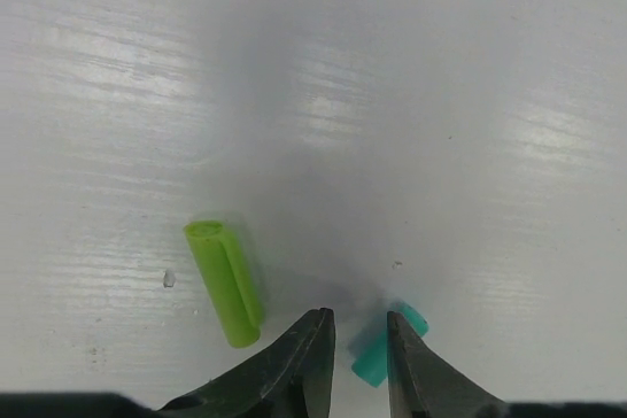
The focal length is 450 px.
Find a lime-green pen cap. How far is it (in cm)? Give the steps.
Location: (221, 260)
Opposite edges: (205, 221), (253, 341)
Apparent size = sqrt((253 - 205)^2 + (341 - 221)^2) = 129 px
Real size ≈ 4.2 cm
Depth = focal length * real size / apparent size = 450 * 4.2 / 129 = 14.7 cm
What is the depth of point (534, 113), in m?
0.15
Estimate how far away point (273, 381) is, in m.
0.09
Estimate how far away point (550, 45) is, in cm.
14.2
